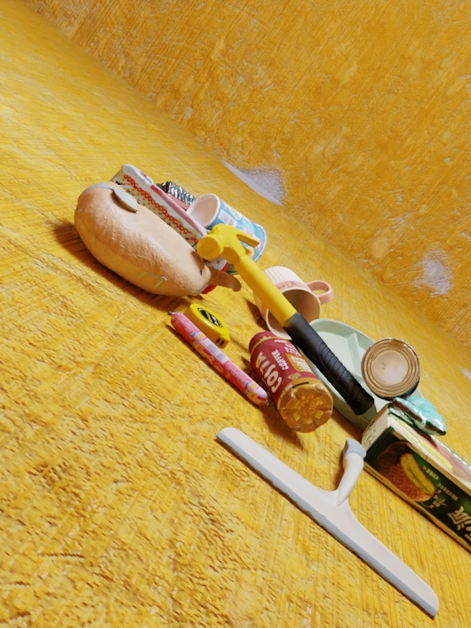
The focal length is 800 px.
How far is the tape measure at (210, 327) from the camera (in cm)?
91.8
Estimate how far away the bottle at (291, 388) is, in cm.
90.2
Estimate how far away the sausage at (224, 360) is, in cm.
86.9
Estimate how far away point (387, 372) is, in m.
1.001
